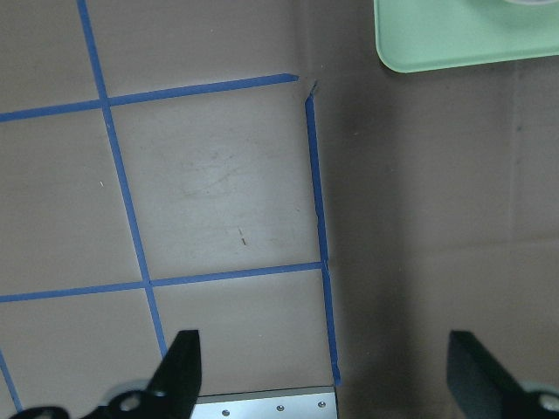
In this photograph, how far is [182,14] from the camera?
459mm

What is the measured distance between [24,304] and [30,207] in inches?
5.63

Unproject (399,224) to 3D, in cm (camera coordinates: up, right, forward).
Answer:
(-1.8, 15.2, 52.3)

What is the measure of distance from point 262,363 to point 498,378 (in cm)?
50.7

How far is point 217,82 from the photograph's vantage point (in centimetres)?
47.8

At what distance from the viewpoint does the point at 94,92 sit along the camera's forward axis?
0.483 metres

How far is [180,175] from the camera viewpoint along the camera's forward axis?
0.508m

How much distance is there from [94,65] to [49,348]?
40.0 centimetres

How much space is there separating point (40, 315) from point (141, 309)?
143 millimetres

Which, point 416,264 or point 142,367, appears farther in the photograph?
point 142,367

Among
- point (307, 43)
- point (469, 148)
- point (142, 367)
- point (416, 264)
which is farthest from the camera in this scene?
point (142, 367)

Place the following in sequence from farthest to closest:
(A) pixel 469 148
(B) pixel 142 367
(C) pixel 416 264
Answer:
(B) pixel 142 367
(C) pixel 416 264
(A) pixel 469 148

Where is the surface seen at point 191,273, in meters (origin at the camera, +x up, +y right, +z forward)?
(-0.084, -0.121, 0.545)

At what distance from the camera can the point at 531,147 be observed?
0.494m

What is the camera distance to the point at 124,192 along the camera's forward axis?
51.5cm

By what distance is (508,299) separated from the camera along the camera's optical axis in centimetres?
54.9

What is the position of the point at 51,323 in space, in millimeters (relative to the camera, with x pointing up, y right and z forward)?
(-158, -323, 568)

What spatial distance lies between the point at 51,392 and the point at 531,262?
0.704 m

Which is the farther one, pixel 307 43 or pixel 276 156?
pixel 276 156

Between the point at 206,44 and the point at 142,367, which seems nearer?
the point at 206,44

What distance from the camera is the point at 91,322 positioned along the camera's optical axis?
0.567 meters

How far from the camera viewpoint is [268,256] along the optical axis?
0.537 meters

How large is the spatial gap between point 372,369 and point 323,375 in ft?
0.232
